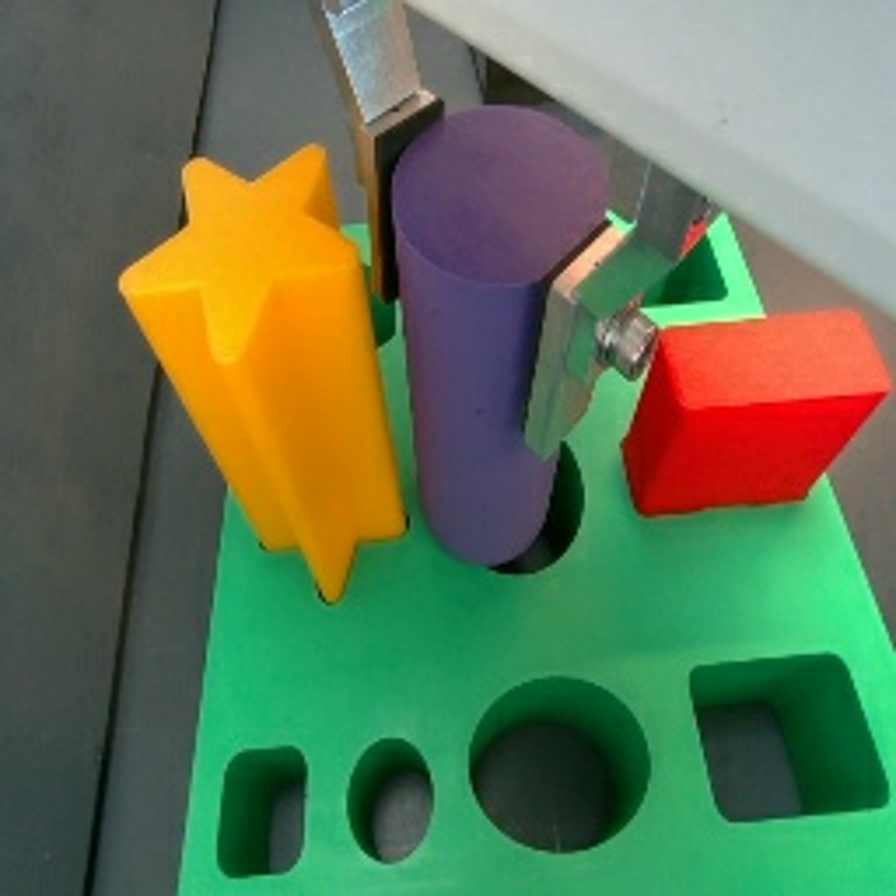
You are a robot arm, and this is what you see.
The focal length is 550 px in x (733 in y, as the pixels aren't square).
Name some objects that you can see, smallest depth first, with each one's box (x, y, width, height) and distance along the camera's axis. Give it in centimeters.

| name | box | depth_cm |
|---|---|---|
| yellow star prism | [119, 147, 287, 455] | 11.4 |
| red rectangular block | [623, 312, 266, 202] | 16.0 |
| green shape sorting board | [182, 336, 714, 560] | 18.5 |

